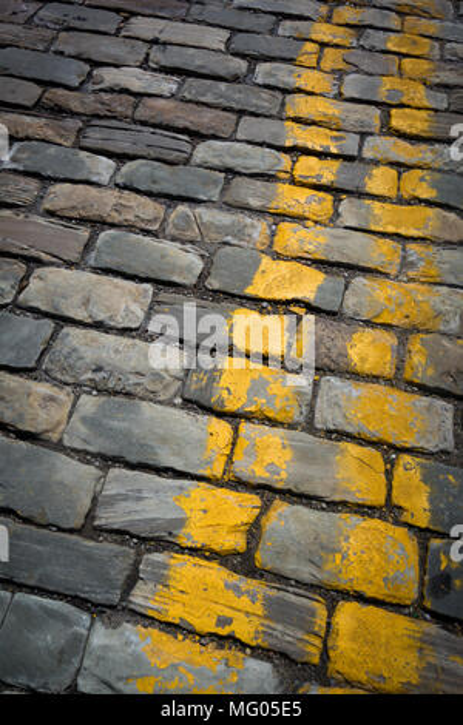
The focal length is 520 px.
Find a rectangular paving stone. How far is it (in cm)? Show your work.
Pixel: (167, 665)
Edges: (85, 656), (278, 679)
Size in the image = sqrt((278 - 85)**2 + (679 - 656)**2) = 194 px
Actual size ~ 23.0 cm
Depth = focal length * actual size / size in the image = 520 * 23.0 / 194 = 61.6 cm
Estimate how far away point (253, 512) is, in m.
0.704
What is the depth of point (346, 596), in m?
0.656
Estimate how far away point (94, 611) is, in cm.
63.9
